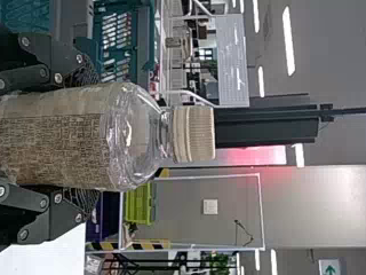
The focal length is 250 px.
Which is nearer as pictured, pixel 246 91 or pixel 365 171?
pixel 246 91

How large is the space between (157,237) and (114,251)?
43.9cm

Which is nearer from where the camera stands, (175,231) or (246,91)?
(246,91)

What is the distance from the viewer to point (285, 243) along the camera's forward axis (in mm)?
2089

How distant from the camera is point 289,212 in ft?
6.973

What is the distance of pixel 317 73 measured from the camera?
11.146 feet

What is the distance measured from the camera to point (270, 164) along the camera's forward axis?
229.3cm

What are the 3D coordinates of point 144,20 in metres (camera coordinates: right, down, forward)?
(-0.093, -0.286, 0.606)

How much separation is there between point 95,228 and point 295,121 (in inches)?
60.83

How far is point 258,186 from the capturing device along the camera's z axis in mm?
2123

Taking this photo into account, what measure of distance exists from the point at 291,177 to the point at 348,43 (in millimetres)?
1695

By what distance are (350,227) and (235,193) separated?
1001 millimetres

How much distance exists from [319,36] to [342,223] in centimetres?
251.9

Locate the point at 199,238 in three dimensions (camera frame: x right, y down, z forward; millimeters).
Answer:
(147, 891, 2181)

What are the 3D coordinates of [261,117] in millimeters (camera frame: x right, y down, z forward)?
(491, -125, 1542)

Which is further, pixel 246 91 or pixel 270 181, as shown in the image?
pixel 270 181

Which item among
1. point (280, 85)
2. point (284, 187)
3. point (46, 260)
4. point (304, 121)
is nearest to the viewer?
point (46, 260)

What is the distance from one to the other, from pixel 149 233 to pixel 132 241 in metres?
0.162

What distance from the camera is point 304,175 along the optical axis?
216.5cm

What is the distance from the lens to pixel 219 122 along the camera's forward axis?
1.575 metres

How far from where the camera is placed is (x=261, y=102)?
1.650m

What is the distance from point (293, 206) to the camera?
83.87 inches

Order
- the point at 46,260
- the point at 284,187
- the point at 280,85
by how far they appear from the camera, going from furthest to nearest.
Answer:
the point at 280,85 → the point at 284,187 → the point at 46,260
